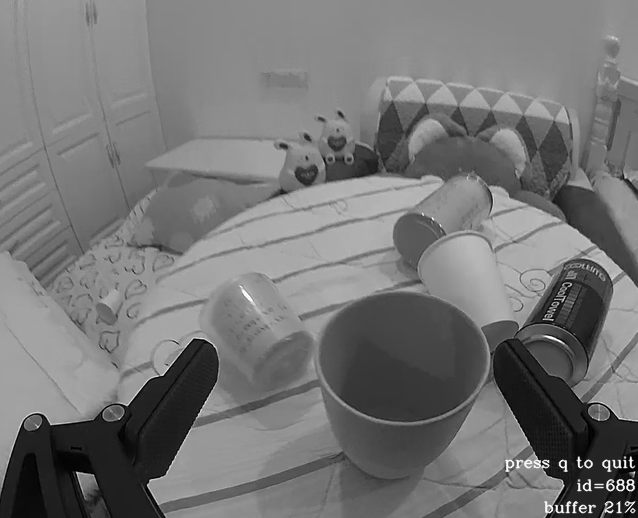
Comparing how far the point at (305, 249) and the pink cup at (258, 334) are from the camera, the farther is the point at (305, 249).
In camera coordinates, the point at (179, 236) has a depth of 1095mm.
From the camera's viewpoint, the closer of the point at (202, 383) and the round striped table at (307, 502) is the point at (202, 383).
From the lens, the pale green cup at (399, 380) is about 189mm away.
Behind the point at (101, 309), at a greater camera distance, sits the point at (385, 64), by 205mm.
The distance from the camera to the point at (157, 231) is 1132mm.
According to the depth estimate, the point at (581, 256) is 315mm from the camera.
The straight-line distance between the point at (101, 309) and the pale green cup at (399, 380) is 990mm.
